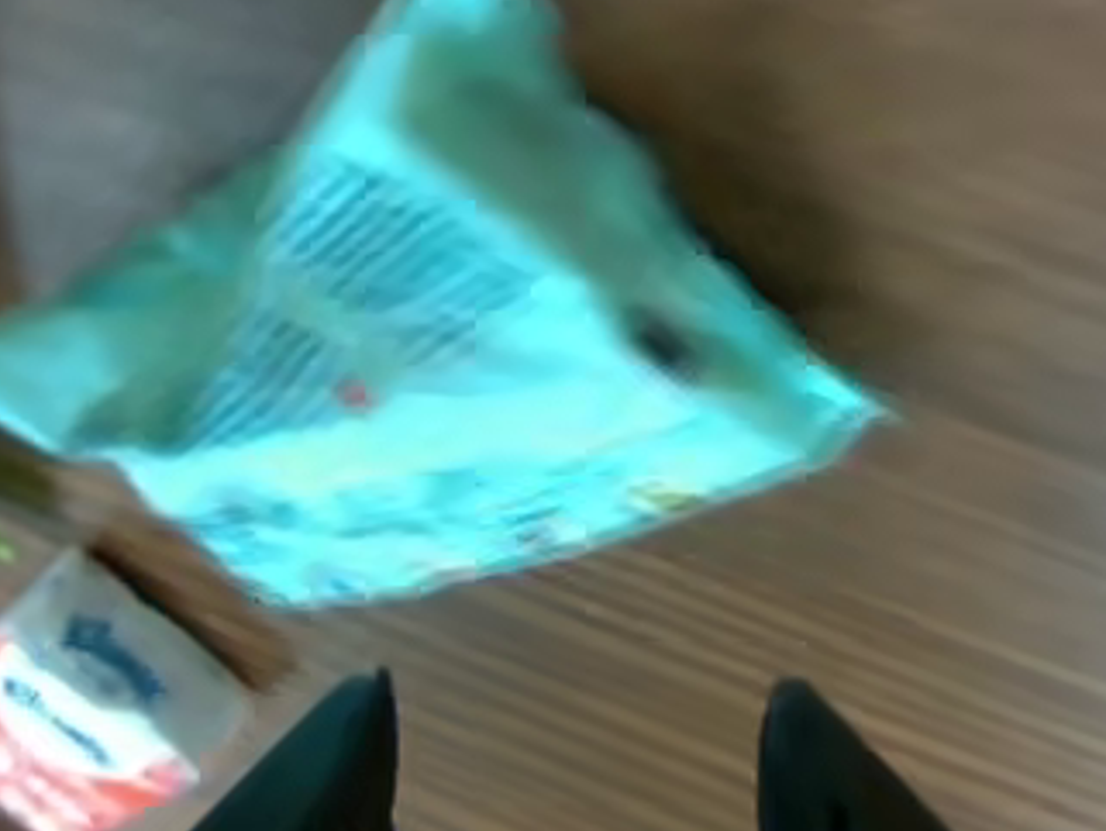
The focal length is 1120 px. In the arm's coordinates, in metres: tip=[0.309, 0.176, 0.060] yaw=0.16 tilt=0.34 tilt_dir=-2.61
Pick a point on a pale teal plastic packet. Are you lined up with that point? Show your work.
Pale teal plastic packet: at (422, 370)
Spot straight below the gripper: (693, 441)
Offset right in the image ≈ -0.030 m
Offset up in the image ≈ 0.009 m
Image right, in the arm's axes = (cos(yaw), sin(yaw)) = (cos(0.16), sin(0.16)) = (0.987, 0.159)
Image up, in the arm's axes = (-sin(yaw), cos(yaw)) = (-0.159, 0.987)
Move = offset right × image right + offset up × image up = -0.030 × (0.987, 0.159) + 0.009 × (-0.159, 0.987) = (-0.031, 0.004) m
Target = tip + move = (0.309, 0.176) + (-0.031, 0.004) = (0.278, 0.180) m
Distance to move = √((-0.031)² + 0.004²) = 0.031 m
Lined up (within 0.02 m)? 0.031 ≥ 0.02, so no
